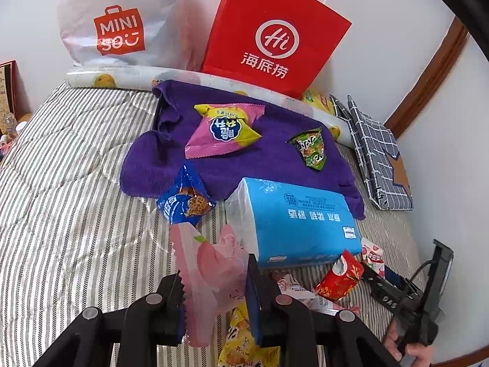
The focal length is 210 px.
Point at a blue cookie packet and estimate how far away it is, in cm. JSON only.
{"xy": [185, 202], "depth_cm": 20.2}
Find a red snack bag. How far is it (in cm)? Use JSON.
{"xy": [345, 273], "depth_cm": 19.7}
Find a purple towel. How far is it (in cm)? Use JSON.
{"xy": [154, 158], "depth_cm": 21.4}
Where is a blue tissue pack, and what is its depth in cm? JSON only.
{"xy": [289, 225], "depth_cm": 19.0}
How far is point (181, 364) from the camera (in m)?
0.15
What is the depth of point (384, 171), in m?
0.41
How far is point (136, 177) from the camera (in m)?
0.21
